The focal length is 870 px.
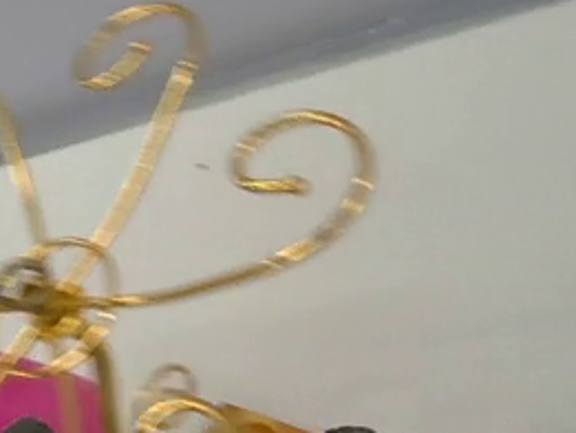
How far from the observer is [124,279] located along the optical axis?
28.96 inches

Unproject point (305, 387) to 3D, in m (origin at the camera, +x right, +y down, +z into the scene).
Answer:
(0.012, 0.123, 0.617)

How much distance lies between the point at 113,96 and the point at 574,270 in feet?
1.537

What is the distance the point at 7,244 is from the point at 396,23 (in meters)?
0.407

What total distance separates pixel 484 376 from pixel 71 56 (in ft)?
1.569

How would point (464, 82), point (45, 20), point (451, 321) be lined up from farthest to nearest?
point (45, 20) > point (464, 82) > point (451, 321)

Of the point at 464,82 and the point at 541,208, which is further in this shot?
the point at 464,82

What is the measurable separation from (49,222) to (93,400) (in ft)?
1.305

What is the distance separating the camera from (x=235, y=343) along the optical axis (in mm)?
658

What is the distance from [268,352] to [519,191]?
0.215m

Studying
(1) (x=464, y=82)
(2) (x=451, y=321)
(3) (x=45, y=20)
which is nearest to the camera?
(2) (x=451, y=321)

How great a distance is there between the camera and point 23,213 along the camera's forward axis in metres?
0.827

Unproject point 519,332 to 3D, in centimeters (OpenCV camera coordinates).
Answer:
(15.3, 7.8, 58.5)

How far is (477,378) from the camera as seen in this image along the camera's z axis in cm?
57.7

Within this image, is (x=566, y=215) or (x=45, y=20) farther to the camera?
(x=45, y=20)

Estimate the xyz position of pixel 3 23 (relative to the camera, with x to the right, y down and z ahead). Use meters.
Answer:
(-0.254, -0.171, 0.779)

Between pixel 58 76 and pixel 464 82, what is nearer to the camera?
pixel 464 82

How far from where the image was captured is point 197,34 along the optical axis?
77.1 cm

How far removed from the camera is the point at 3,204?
0.847 metres

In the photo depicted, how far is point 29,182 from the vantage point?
2.728 feet

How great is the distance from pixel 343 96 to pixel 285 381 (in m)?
0.262

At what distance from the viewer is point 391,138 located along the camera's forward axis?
71.7 centimetres

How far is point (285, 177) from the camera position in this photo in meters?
0.729
